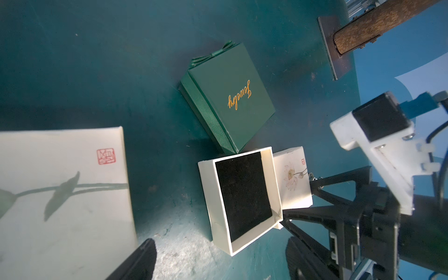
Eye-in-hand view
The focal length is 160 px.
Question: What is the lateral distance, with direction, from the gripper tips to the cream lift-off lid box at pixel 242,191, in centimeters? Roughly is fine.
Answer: 2 centimeters right

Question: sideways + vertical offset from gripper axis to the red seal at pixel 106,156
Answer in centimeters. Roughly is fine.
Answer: 7 centimeters left, 4 centimeters up

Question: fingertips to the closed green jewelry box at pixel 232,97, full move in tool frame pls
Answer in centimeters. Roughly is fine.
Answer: 1 centimeter right, 6 centimeters up, 10 centimeters forward

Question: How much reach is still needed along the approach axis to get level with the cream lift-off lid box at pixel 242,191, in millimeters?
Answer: 73 millimeters

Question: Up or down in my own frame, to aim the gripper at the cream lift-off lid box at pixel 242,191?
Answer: Down

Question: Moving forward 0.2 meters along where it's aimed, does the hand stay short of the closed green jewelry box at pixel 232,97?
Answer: No

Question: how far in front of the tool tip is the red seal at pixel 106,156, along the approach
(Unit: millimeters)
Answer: 20 millimeters

